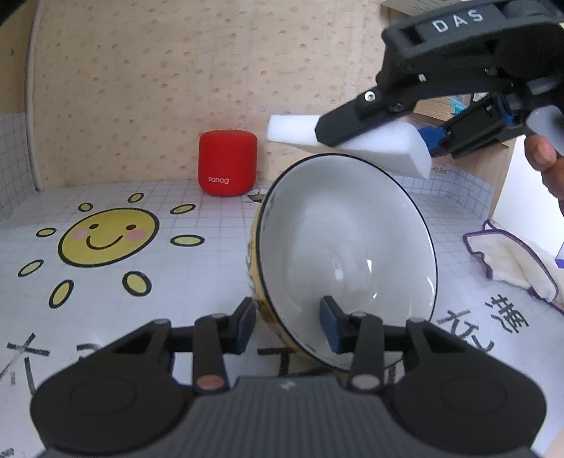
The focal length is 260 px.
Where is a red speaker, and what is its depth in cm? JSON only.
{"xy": [227, 162], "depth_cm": 29.8}
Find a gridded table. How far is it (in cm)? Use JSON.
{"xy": [197, 278], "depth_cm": 18.9}
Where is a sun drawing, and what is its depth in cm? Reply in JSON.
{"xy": [108, 238], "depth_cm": 21.6}
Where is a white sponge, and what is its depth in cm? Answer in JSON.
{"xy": [353, 146], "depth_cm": 11.8}
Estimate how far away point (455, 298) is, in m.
0.194
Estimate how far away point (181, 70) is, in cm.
27.4
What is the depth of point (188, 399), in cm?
5.1
